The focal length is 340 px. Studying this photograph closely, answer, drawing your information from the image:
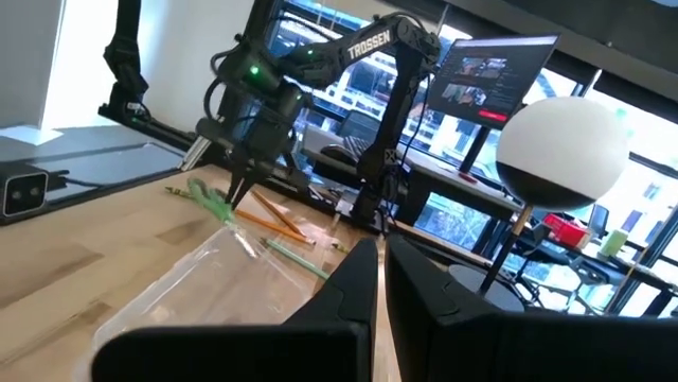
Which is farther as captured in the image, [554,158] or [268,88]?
[554,158]

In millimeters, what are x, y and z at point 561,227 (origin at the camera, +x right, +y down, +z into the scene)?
(1596, 263, 2528)

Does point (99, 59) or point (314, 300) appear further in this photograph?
point (99, 59)

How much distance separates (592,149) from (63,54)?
317.3 centimetres

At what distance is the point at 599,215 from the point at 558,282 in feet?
2.424

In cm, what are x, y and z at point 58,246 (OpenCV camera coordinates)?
(-28.9, 5.5, 34.1)

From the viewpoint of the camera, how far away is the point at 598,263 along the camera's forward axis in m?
2.731

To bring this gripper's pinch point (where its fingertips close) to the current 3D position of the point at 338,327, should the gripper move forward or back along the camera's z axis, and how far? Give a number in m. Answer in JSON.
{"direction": "back", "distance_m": 0.074}

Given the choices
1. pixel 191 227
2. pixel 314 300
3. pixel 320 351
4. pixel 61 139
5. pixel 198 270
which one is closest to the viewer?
pixel 320 351

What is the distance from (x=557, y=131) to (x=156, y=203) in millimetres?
637

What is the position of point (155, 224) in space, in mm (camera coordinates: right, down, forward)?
(-250, 42, 447)

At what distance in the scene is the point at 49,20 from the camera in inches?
90.31

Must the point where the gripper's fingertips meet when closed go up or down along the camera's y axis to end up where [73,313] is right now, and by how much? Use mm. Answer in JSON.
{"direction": "down", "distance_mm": 82}

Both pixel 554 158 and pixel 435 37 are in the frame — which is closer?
pixel 554 158

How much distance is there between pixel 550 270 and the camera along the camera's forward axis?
3.271m

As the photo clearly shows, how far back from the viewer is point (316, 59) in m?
0.504

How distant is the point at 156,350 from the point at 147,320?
0.330m

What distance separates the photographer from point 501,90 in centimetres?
122.2

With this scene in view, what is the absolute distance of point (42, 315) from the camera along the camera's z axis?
270 mm

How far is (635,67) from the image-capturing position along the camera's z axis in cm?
315.0

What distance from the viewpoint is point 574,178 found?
0.540 m

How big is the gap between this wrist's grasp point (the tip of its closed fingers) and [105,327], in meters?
0.281

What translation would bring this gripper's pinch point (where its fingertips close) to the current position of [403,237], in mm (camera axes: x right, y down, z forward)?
(122, 87, 694)

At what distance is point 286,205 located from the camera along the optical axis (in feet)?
2.331

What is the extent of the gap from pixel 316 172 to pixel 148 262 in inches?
27.49

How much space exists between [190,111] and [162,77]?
38.4cm

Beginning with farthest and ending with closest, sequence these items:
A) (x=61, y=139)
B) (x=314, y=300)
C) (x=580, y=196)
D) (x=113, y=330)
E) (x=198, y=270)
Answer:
(x=61, y=139) → (x=580, y=196) → (x=198, y=270) → (x=113, y=330) → (x=314, y=300)
